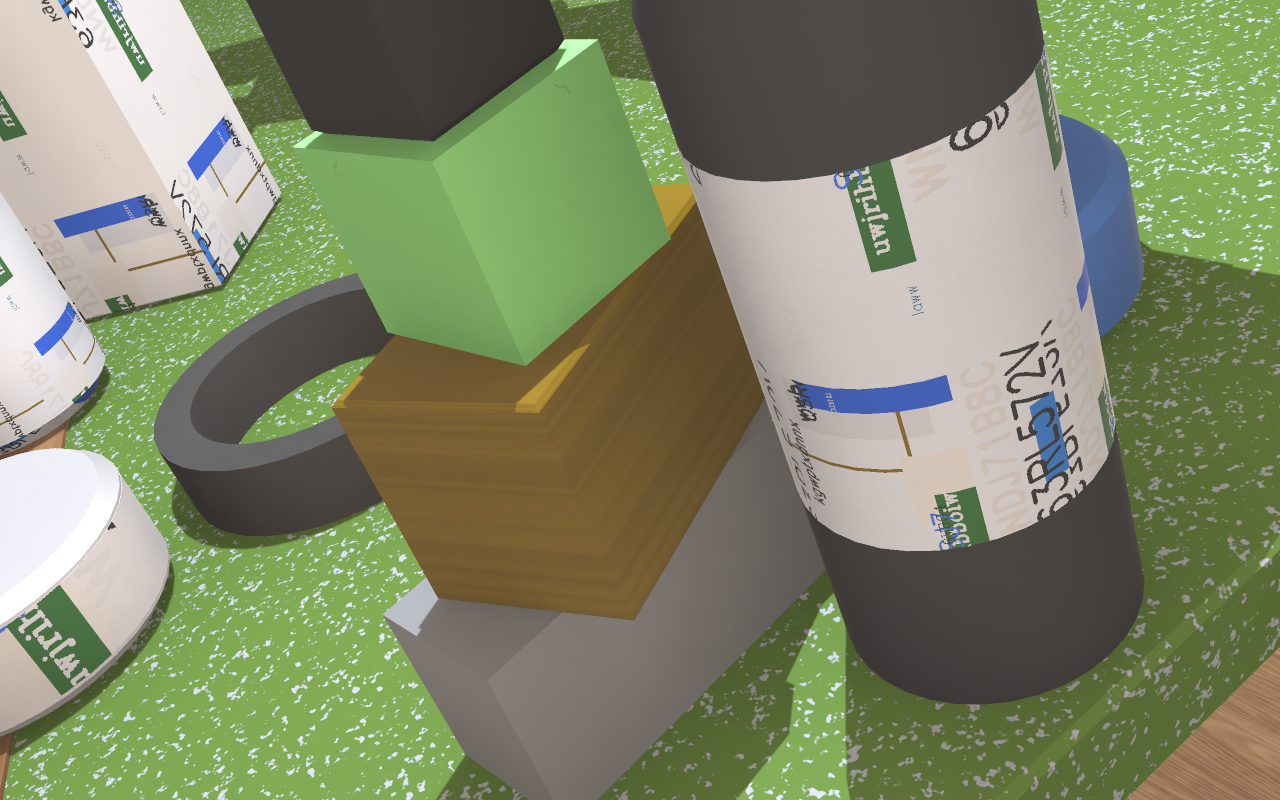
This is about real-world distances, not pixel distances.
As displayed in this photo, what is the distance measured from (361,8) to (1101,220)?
0.19 meters

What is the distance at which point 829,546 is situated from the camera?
0.879ft

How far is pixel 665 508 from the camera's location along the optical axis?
263 mm

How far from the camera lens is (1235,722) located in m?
1.12

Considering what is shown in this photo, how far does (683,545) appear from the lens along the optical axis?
282mm

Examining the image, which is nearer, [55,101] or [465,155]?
[465,155]

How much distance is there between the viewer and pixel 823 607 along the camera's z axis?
30.5cm

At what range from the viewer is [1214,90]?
0.42m

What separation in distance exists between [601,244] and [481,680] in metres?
0.08

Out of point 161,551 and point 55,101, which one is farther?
point 55,101

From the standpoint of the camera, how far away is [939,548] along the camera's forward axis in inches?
9.78

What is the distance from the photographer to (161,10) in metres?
0.55

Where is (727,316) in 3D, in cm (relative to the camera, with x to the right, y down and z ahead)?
(1.7, -1.6, 28.2)

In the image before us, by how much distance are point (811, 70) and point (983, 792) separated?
0.13 meters

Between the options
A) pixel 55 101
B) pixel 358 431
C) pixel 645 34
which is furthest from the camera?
pixel 55 101

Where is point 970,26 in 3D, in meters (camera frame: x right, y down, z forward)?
(0.046, -0.052, 0.201)

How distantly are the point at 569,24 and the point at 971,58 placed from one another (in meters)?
0.49
